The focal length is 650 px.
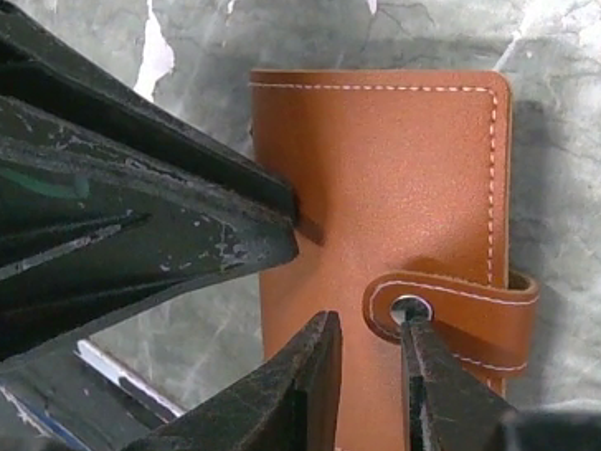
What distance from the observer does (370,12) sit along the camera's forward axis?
0.163m

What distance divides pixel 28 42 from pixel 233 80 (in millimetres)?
64

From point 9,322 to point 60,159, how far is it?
0.048 meters

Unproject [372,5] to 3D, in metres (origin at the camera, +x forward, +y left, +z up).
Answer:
(0.162, -0.018, 0.055)

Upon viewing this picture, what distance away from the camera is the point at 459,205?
0.139m

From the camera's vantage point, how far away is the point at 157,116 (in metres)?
0.157

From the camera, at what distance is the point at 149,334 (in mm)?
263

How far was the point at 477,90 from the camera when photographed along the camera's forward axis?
5.11 inches

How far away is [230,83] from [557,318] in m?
0.117

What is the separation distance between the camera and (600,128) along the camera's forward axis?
0.132 m

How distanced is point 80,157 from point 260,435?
0.075 metres

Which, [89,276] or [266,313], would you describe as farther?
[266,313]

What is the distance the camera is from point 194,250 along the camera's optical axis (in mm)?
155

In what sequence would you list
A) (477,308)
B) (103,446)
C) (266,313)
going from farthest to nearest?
1. (103,446)
2. (266,313)
3. (477,308)

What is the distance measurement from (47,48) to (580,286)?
130 millimetres

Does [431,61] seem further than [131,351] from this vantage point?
No

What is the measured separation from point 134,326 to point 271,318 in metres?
0.098

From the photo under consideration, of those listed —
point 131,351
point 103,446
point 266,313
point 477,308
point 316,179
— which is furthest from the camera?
point 103,446

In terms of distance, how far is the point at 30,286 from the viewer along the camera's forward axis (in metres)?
0.155

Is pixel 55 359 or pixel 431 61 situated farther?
pixel 55 359

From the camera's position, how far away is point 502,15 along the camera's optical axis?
14.1 cm

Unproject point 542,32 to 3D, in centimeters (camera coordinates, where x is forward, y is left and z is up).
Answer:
(13.6, -5.2, 4.2)

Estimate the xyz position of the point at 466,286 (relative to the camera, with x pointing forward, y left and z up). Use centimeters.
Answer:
(14.0, -3.7, -1.3)
